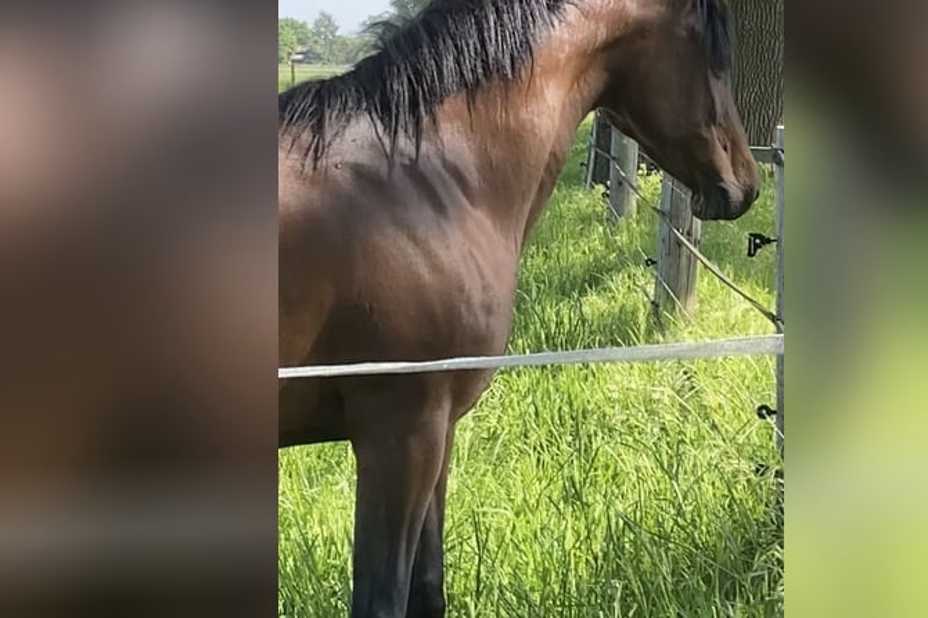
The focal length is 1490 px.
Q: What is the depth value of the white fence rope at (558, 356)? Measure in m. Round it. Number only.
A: 4.3
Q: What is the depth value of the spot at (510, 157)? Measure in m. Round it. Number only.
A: 4.5
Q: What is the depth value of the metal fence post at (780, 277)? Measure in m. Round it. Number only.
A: 4.8
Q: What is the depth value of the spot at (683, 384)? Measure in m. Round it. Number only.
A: 4.6
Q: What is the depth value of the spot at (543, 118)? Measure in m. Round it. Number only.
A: 4.5
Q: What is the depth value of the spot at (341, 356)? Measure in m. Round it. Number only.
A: 4.2
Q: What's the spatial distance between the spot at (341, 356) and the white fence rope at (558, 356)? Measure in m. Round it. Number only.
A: 0.6
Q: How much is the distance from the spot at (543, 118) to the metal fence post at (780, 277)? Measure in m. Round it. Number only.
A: 0.9
